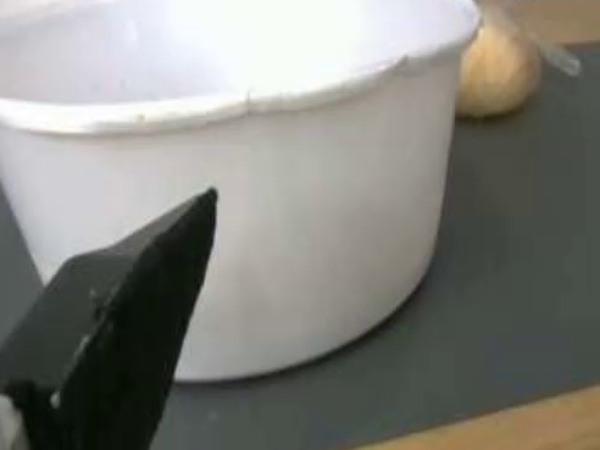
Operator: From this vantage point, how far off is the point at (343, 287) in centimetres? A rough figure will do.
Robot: Approximately 23 centimeters.
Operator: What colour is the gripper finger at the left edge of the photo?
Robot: Black
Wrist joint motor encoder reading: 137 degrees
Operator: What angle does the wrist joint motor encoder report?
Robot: The wrist joint motor encoder reports 137 degrees.
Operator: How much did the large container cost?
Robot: The photo can't tell us how much the container cost.
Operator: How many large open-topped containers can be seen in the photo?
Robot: There is one large open-topped container.
